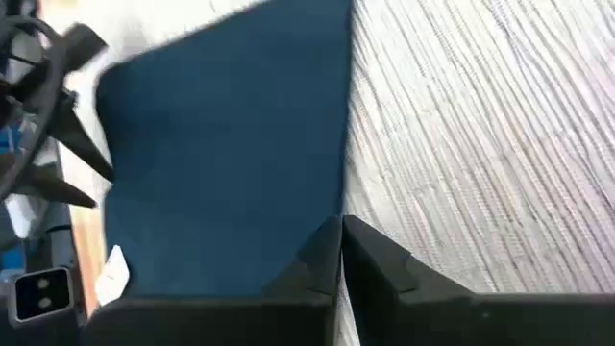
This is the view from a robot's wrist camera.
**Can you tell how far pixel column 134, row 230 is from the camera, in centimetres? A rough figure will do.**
Looks like 25 centimetres.

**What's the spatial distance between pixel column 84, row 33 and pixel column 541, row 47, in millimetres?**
Just about 251 millimetres.

